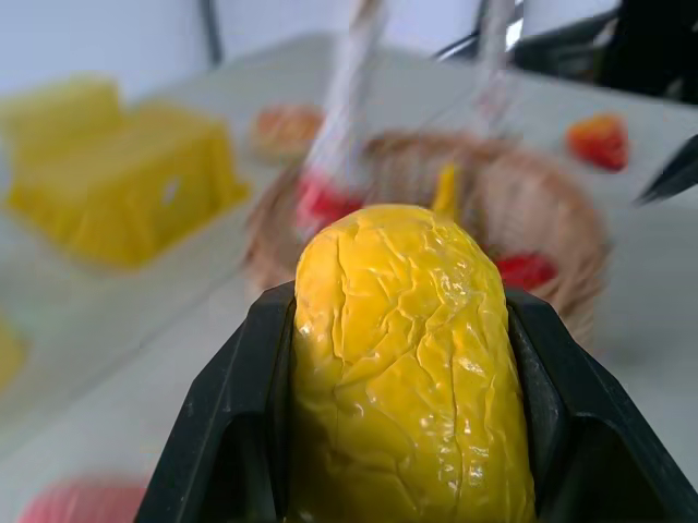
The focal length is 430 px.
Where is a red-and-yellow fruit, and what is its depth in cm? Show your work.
Pixel: (599, 138)
Edges: (596, 116), (596, 167)
Apparent span = 167 - 116 = 51 px
Real span ≈ 5.6 cm
Distance from the camera = focal length × real span / apparent span = 430 × 5.6 / 51 = 47.2 cm
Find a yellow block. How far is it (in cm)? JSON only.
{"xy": [131, 181], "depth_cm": 32.5}
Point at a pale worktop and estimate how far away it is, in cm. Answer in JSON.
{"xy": [141, 361], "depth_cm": 28.5}
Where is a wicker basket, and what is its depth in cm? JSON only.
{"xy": [544, 234], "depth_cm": 26.4}
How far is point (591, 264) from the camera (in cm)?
20.1
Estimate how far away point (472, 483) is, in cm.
6.1
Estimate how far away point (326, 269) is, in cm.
7.7
